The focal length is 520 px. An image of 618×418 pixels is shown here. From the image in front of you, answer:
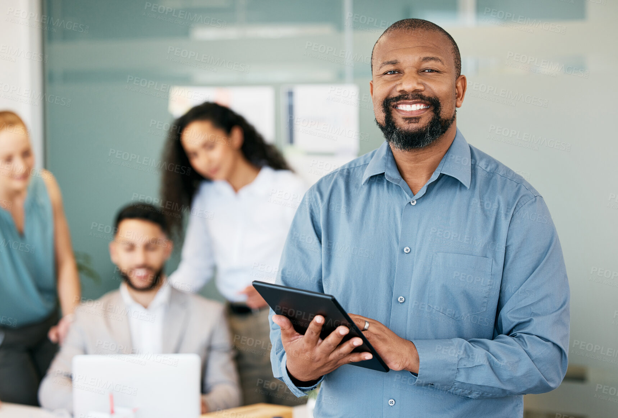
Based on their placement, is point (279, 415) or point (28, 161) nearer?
point (279, 415)

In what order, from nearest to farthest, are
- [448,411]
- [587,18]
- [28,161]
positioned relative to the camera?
[448,411]
[587,18]
[28,161]

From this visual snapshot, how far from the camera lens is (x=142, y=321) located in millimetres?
3361

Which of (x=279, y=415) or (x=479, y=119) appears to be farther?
(x=479, y=119)

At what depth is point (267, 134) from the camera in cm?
356

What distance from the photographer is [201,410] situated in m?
2.58

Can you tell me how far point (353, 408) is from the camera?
1.46 m

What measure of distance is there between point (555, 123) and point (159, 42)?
270cm

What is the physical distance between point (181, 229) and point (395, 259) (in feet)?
7.97

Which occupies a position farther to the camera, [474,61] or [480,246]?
[474,61]

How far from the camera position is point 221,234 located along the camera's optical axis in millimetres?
3623

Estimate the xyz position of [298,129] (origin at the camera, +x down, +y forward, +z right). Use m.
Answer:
(-0.54, 3.53, -0.07)

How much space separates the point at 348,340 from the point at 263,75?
8.68ft

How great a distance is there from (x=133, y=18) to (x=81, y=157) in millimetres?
1086

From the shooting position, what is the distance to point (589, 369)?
121 inches

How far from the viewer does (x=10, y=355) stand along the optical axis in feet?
11.8

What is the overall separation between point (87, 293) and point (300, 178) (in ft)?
5.88

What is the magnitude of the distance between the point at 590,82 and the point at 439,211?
84.7 inches

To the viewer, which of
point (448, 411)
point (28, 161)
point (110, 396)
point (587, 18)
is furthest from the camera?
point (28, 161)

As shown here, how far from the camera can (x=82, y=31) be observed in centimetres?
384

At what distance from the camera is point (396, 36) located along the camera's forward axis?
5.06 ft

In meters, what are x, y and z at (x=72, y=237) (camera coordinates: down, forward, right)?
(0.21, 3.85, -1.75)

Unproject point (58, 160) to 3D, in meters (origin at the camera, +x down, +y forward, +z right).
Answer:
(-0.36, 3.88, -1.86)
